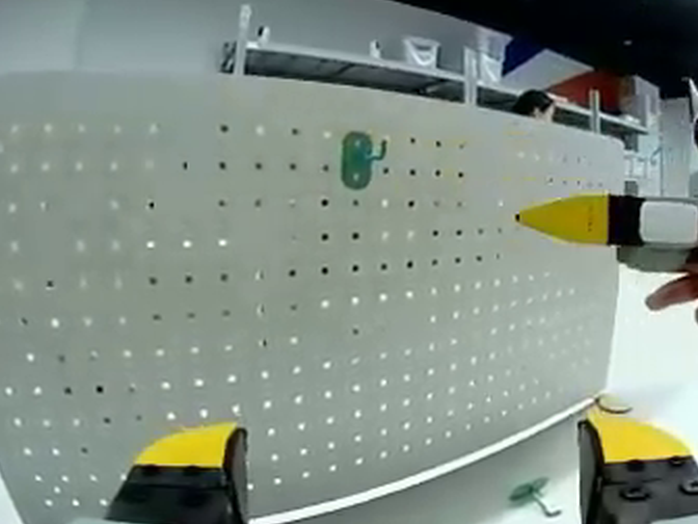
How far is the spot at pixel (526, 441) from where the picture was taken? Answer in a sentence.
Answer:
The spot at pixel (526, 441) sits about 46.6 centimeters away.
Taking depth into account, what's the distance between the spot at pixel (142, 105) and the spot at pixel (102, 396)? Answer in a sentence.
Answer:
They're about 20.5 centimeters apart.
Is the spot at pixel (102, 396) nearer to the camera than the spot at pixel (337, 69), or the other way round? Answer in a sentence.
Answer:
Pretty sure it's the spot at pixel (102, 396).
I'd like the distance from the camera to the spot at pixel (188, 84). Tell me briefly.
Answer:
About 27.0 centimeters from the camera.
